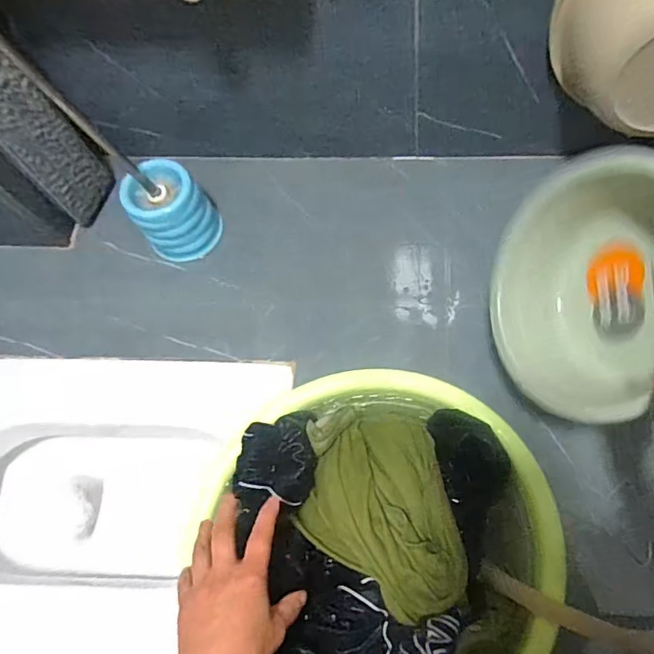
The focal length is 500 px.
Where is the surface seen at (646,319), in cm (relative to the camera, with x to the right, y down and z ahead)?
(37.7, -0.9, 53.7)

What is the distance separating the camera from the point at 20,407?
36.13 inches

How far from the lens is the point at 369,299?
80.5 centimetres

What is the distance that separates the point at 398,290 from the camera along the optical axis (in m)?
0.796

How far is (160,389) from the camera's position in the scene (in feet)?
3.169

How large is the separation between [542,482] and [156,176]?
0.710m

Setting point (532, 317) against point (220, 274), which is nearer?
point (532, 317)

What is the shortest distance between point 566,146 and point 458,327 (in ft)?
1.156

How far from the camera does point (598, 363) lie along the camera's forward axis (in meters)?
0.564

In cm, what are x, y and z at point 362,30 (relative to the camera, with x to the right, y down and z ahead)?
(5.7, -40.4, 72.8)

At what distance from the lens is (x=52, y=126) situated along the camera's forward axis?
844 millimetres

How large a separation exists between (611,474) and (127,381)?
83.0 centimetres

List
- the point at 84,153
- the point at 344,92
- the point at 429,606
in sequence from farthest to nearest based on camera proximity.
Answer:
1. the point at 84,153
2. the point at 344,92
3. the point at 429,606

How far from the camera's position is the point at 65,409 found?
945mm

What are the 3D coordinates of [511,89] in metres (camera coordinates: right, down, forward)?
(0.285, -0.357, 0.754)

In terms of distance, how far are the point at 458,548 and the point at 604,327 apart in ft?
1.089

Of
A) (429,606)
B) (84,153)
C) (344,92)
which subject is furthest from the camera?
(84,153)

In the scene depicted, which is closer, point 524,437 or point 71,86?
point 524,437

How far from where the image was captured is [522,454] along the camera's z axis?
1.688 ft

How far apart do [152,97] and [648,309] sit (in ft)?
2.584

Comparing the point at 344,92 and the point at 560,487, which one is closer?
the point at 560,487

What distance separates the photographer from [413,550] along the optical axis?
46.2cm

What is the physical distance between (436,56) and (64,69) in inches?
21.33
